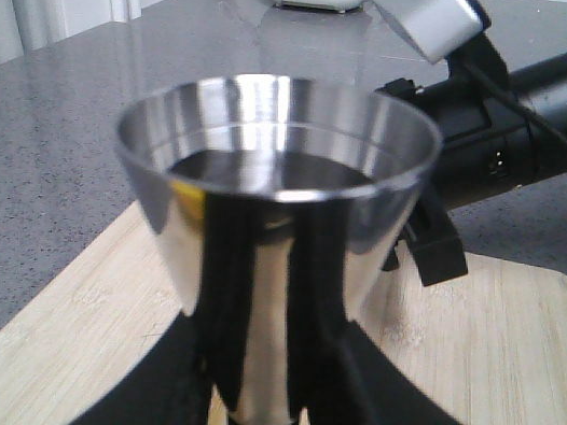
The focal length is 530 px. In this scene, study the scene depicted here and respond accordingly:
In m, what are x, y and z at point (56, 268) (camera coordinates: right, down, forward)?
(-0.138, 0.034, 0.324)

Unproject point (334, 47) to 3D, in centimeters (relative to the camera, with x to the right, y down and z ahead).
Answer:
(7.6, -24.4, 77.8)

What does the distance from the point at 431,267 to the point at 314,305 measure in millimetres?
157

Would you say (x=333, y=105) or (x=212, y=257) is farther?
(x=333, y=105)

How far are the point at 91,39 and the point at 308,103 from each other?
0.736m

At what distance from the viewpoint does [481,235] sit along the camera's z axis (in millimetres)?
389

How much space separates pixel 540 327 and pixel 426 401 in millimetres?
245

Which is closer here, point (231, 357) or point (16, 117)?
point (231, 357)

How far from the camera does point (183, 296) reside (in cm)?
8.1

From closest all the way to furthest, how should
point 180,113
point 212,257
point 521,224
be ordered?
point 212,257 → point 180,113 → point 521,224

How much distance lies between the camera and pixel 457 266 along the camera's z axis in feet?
0.721

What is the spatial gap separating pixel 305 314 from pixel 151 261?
0.814 feet

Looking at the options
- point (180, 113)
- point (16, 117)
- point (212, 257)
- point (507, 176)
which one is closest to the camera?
point (212, 257)

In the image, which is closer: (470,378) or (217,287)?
(217,287)

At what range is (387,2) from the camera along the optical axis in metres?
0.229

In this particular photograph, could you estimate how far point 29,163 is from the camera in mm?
431

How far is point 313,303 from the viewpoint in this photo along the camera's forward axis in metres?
0.073

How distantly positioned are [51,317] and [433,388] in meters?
0.186

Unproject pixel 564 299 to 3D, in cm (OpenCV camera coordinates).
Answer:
(15.6, 4.8, 30.9)

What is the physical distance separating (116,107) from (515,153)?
414 millimetres

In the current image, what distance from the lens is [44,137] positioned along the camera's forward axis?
0.472 metres

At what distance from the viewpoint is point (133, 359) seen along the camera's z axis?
249 mm

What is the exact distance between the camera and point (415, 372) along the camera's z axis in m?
0.257
